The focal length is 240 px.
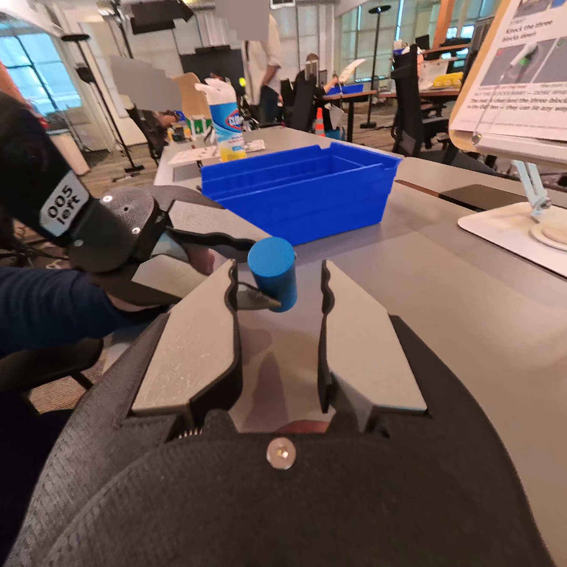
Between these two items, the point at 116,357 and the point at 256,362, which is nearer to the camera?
the point at 256,362

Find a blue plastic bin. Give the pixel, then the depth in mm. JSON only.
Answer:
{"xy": [299, 195], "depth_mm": 341}

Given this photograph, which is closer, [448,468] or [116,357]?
[448,468]

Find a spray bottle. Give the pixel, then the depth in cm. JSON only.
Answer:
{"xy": [225, 119], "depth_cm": 71.4}

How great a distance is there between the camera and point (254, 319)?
0.919ft

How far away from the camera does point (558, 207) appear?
1.321 feet

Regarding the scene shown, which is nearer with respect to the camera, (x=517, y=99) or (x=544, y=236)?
(x=517, y=99)

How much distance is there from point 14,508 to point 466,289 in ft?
1.72

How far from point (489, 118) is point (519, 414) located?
1.089 feet

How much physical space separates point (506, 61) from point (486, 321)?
306 mm

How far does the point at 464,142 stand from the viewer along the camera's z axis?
1.121ft

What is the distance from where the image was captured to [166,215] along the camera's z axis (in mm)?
187

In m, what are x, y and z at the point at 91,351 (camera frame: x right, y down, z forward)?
(-0.291, 0.104, 0.365)

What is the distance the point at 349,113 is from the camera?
3973mm

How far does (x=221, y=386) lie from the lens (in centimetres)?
6.8

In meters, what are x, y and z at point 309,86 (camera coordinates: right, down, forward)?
(0.202, -1.589, 1.997)

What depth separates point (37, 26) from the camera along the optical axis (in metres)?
4.23

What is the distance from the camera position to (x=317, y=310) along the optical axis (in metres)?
0.28

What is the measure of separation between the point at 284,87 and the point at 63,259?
3782 millimetres
